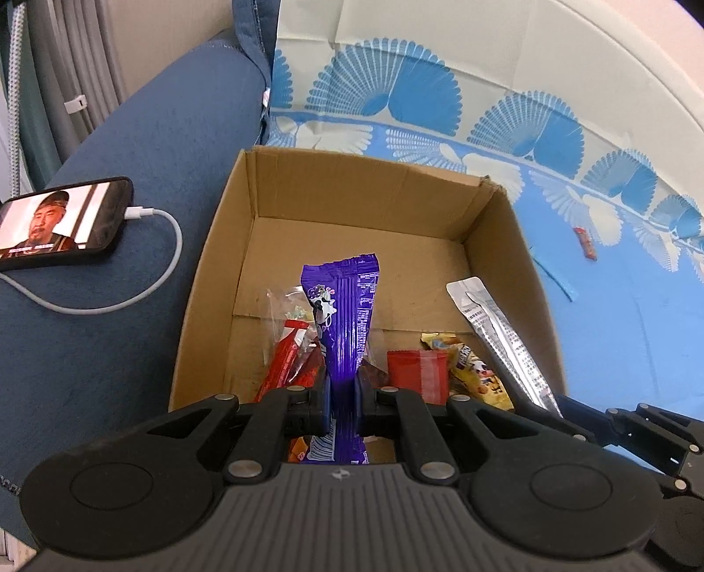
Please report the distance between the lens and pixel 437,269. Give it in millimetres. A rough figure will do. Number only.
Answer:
370
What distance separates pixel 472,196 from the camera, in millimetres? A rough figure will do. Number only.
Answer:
329
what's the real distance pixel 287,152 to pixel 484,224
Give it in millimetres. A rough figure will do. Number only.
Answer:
231
